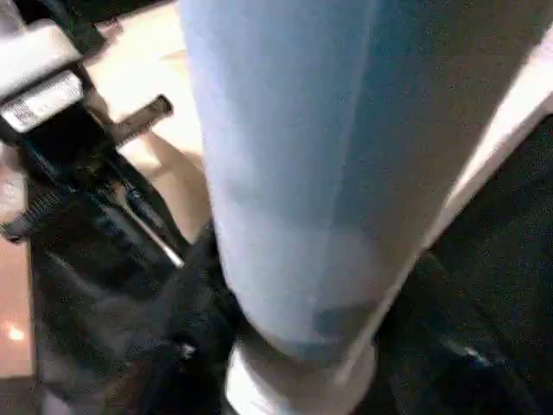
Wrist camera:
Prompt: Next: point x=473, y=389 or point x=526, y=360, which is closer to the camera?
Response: point x=473, y=389

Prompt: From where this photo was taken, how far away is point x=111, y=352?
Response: 19.1 cm

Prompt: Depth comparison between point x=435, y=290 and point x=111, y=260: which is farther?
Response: point x=111, y=260

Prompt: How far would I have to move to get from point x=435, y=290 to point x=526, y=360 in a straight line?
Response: 14.4 cm

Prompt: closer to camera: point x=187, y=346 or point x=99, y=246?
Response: point x=187, y=346

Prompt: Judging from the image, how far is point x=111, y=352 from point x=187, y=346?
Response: 16.1 cm

